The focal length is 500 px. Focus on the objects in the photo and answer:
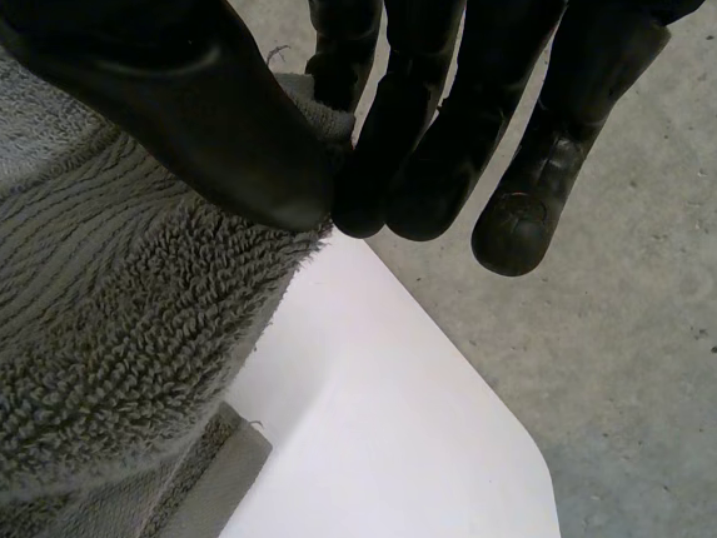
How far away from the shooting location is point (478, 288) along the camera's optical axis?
54.3 cm

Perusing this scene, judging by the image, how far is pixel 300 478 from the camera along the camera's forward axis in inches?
9.60

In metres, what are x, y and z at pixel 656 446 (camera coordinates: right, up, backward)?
(0.326, -0.194, -0.534)

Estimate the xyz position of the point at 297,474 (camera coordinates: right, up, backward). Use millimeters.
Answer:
(-31, -103, -243)

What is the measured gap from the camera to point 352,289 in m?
0.440

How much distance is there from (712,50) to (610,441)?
1.318 ft

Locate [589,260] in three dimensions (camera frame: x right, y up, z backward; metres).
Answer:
(0.238, 0.008, -0.506)

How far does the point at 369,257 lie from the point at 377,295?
71 mm

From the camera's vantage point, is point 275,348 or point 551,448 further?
point 551,448

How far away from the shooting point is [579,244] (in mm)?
505

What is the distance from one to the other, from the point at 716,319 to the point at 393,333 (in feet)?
1.078

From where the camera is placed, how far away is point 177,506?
0.609 ft

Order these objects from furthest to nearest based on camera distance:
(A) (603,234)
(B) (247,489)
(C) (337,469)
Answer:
(A) (603,234) > (C) (337,469) > (B) (247,489)

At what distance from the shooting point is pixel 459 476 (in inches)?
14.69

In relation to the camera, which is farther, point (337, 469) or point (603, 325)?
point (603, 325)

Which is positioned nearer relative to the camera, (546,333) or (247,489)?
(247,489)

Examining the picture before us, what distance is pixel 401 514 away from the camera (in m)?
0.286

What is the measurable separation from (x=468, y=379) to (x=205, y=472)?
1.206 ft

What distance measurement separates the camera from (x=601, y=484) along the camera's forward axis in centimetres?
56.0

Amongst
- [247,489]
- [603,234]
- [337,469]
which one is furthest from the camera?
[603,234]

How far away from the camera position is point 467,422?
17.63 inches

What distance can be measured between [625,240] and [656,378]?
0.153 meters

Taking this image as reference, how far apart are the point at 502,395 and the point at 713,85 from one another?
0.367 meters
